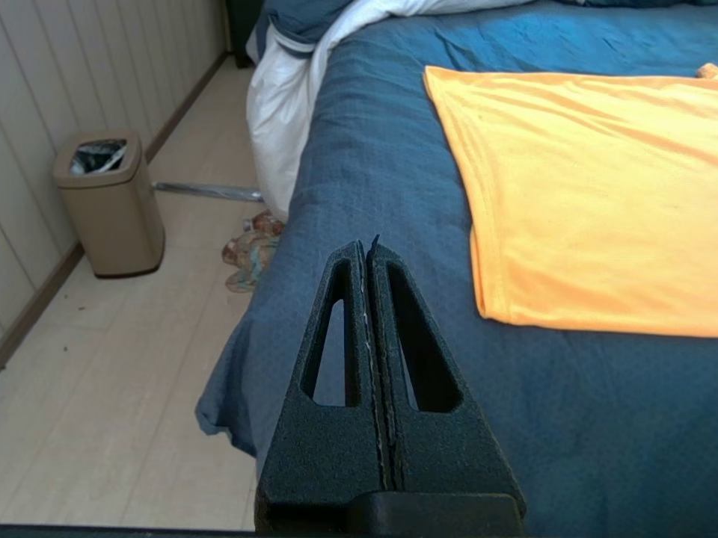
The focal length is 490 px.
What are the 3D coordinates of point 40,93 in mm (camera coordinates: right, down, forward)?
(-769, -424, 1124)

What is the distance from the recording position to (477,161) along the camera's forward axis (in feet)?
1.601

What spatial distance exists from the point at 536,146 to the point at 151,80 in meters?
1.598

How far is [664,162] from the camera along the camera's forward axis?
0.510 m

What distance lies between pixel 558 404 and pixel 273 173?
0.860 metres

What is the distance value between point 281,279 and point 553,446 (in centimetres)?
24.7

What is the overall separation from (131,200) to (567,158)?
1.015 metres

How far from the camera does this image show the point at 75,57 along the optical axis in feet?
4.076

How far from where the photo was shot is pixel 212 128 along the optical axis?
6.383ft

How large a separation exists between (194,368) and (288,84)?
66.6cm

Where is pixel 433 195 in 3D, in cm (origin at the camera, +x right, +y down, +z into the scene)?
(6.7, -6.6, 45.0)

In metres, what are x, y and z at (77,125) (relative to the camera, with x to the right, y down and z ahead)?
(-0.774, -0.394, 1.288)

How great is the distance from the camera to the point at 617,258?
0.388 metres

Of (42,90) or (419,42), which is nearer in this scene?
(419,42)

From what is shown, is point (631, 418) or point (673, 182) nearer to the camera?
point (631, 418)

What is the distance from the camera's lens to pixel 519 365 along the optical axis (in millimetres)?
365

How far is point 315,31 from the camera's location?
902 millimetres

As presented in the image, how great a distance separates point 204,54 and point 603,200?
2168 millimetres

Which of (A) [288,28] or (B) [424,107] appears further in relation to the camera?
(A) [288,28]

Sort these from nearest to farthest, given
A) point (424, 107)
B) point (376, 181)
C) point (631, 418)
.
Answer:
point (631, 418)
point (376, 181)
point (424, 107)

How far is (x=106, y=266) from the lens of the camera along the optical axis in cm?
126.3

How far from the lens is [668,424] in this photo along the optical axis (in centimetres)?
34.9

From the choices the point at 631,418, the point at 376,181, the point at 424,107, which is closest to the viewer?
the point at 631,418
